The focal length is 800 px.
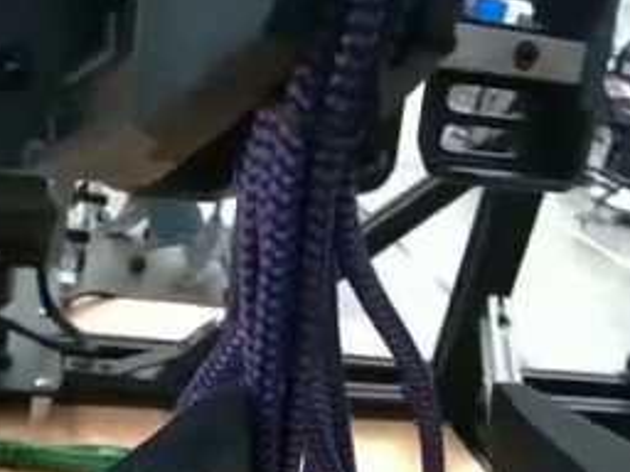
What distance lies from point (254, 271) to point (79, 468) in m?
0.407

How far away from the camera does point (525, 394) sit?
0.100 meters

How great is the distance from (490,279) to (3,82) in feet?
1.658

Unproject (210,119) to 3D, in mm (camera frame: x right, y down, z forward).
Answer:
(-14, -16, 109)

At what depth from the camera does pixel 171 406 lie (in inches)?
22.00

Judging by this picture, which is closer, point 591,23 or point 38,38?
point 38,38

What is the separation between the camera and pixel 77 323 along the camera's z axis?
0.582 m

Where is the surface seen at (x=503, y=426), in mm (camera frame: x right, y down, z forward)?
(23, 24, 98)

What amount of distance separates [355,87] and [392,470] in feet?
1.605

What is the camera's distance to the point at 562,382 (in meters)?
0.711

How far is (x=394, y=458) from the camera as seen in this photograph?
1.862ft

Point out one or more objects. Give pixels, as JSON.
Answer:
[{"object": "purple cable", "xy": [308, 303]}]

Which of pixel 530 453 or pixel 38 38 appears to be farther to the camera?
pixel 38 38

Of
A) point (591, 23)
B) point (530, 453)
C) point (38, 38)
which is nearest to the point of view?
point (530, 453)

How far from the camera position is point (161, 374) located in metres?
0.555

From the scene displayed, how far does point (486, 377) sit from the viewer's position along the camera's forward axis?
605mm

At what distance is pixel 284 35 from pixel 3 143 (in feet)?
0.224

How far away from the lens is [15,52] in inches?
5.40
